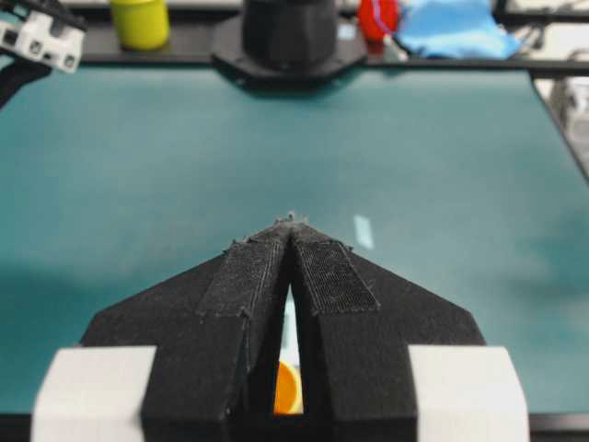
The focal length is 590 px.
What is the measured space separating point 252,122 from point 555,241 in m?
0.360

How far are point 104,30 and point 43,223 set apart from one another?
0.474 metres

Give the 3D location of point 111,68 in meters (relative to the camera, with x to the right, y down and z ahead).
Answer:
(-0.239, -0.206, 0.810)

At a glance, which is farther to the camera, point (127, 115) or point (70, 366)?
point (127, 115)

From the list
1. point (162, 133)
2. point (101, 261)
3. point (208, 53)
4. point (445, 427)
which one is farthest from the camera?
point (208, 53)

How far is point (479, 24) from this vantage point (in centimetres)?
92.6

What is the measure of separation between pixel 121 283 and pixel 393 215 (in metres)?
0.265

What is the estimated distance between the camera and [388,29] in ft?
2.901

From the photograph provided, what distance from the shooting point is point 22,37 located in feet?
1.161

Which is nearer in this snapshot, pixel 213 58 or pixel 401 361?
pixel 401 361

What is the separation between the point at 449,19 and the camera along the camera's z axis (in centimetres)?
91.0

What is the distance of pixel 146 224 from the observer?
0.560 m

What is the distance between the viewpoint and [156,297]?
7.6 centimetres

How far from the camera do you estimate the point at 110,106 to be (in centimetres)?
73.1

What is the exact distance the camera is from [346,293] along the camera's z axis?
0.076m

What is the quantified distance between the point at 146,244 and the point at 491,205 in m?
0.345

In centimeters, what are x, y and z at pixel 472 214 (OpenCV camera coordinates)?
(18.9, -0.3, 58.7)

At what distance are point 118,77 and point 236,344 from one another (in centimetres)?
78.4

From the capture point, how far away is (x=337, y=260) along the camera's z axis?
0.092 m

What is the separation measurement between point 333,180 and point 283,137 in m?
0.096

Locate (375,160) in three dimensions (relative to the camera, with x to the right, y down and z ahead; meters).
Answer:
(0.102, -0.063, 0.649)

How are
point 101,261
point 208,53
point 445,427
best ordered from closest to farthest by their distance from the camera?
point 445,427 → point 101,261 → point 208,53

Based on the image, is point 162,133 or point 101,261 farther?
point 162,133
